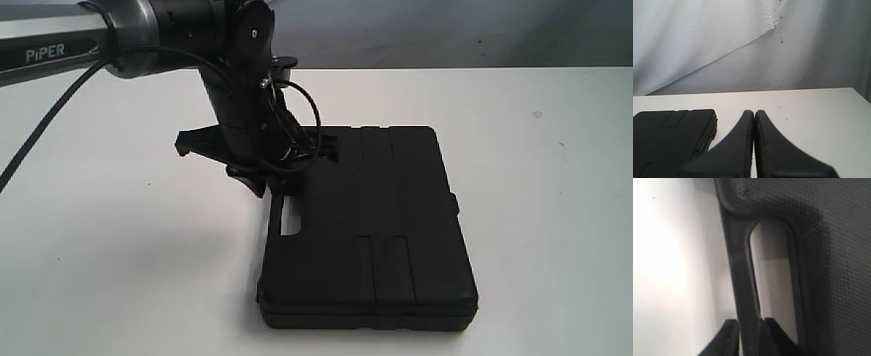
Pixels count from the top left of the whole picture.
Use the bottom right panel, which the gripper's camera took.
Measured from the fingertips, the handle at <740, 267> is 4 cm away.
